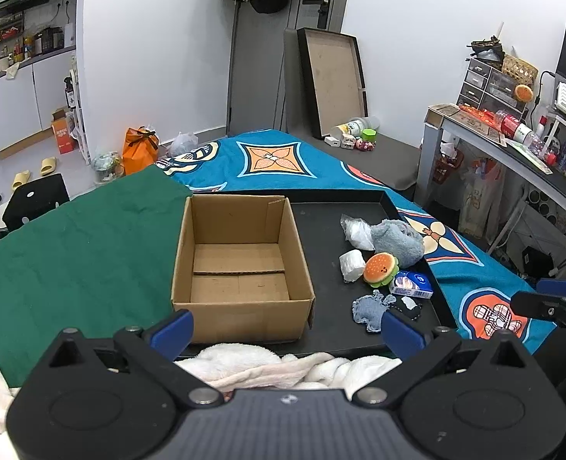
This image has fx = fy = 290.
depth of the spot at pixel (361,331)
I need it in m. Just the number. 0.375
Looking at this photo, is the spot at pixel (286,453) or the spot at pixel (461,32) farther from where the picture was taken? spot at pixel (461,32)
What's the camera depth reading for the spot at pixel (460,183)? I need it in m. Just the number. 0.903
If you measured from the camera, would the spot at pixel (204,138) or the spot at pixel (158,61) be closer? spot at pixel (158,61)
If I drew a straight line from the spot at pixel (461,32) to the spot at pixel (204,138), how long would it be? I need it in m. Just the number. 1.580
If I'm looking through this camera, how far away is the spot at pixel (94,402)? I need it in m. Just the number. 0.046
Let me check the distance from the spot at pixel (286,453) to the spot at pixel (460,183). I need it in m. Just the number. 1.101
